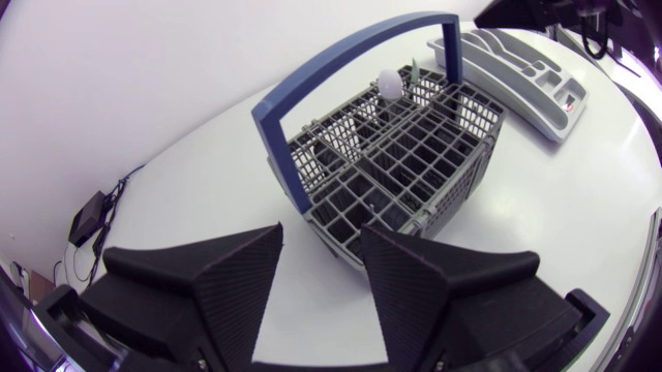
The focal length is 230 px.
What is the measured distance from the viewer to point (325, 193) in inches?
7.35

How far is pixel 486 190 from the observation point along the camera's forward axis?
25.6cm

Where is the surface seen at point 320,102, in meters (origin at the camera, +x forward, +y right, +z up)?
(0.481, -0.002, 0.139)

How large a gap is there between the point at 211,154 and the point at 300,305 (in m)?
0.381

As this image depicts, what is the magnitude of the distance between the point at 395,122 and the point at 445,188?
0.086 m

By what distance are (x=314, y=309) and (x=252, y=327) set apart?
0.600ft

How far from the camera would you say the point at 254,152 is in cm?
43.8

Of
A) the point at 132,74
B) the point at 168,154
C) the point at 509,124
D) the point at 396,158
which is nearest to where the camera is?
the point at 396,158

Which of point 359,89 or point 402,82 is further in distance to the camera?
point 359,89

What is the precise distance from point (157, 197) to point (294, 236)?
0.380m

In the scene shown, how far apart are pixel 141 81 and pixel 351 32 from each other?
597 mm

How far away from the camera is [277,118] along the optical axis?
0.125 meters

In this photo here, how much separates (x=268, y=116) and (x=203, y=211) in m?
0.336

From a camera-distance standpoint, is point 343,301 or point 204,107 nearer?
point 343,301

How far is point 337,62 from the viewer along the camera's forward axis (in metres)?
0.124

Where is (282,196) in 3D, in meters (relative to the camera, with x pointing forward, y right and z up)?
(0.351, -0.058, -0.043)

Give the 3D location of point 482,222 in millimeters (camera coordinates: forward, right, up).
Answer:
(234, 198, -67)

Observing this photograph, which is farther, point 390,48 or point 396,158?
point 390,48

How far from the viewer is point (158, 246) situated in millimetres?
358

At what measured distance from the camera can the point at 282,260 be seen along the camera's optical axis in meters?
0.284

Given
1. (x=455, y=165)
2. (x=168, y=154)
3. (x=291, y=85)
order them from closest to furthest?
(x=291, y=85)
(x=455, y=165)
(x=168, y=154)

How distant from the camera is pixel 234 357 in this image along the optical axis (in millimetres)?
58

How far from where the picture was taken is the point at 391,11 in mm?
588
